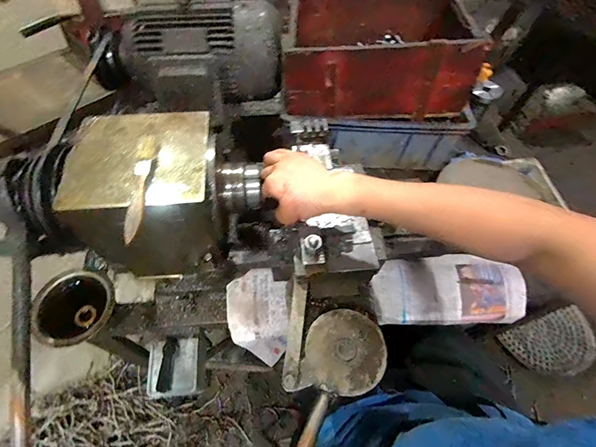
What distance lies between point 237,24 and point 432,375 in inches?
28.94

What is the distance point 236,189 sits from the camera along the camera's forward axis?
45.6 centimetres

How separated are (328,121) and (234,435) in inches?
41.21

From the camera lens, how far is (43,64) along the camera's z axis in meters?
1.935

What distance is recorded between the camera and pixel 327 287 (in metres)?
0.489

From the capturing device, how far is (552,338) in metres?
0.612

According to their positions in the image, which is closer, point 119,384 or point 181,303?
point 181,303

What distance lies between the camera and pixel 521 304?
63.7 cm

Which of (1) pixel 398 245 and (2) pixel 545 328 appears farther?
(2) pixel 545 328

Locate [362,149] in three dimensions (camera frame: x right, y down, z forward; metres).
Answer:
(0.142, -0.166, 0.750)

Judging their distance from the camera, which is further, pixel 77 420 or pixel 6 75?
pixel 6 75

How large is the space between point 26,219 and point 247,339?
40.5cm

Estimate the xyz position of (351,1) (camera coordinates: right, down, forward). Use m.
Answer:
(0.115, -0.489, 0.721)

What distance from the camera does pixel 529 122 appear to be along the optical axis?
2065 mm

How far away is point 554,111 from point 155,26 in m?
2.272

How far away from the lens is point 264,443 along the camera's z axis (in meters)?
1.116

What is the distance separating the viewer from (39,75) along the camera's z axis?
1.919 m

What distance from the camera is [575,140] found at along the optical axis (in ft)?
7.094

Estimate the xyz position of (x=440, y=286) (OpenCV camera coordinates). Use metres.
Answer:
(0.260, 0.115, 0.634)

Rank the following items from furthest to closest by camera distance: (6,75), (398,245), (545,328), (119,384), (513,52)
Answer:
(513,52)
(6,75)
(119,384)
(545,328)
(398,245)

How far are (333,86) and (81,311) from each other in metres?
0.603

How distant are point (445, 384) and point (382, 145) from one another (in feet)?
1.551

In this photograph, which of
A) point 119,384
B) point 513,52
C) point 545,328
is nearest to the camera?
point 545,328
